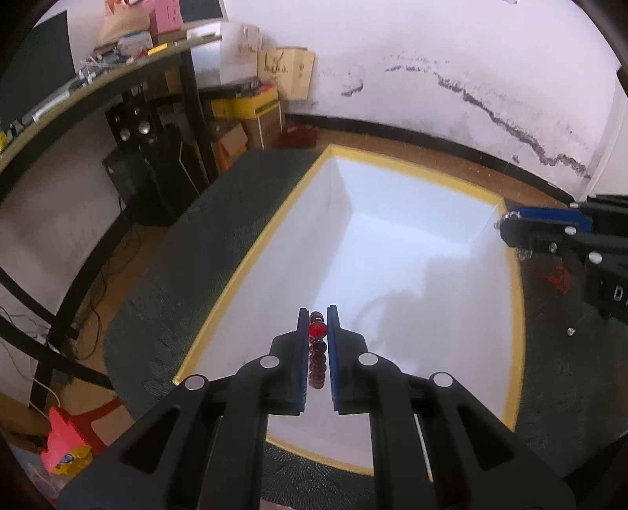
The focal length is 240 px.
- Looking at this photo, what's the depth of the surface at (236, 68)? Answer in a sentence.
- Looking through the camera, the surface at (236, 68) is about 922mm away.
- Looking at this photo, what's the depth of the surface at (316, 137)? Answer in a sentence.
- Looking through the camera, the surface at (316, 137) is about 1440mm away.
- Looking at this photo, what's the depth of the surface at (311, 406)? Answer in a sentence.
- Looking through the camera, the surface at (311, 406) is about 206mm away.
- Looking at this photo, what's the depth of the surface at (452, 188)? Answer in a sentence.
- Looking through the camera, the surface at (452, 188) is about 262mm away.
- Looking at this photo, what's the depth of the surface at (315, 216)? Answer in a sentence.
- Looking through the camera, the surface at (315, 216) is about 318mm away.
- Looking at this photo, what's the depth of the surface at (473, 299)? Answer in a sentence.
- Looking through the camera, the surface at (473, 299) is about 267mm away.
